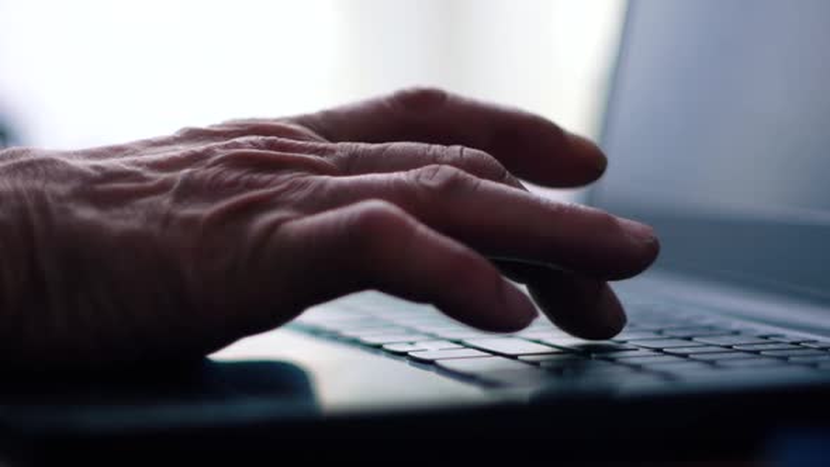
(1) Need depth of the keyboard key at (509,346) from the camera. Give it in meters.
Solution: 0.265 m.
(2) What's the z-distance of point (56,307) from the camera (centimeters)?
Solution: 24.5 cm.
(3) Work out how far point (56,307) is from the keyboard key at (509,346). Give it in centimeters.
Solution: 8.8 cm.
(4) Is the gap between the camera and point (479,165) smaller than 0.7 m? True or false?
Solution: True.
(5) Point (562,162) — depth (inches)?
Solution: 12.7 in.
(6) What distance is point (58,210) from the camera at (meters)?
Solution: 0.262 m.
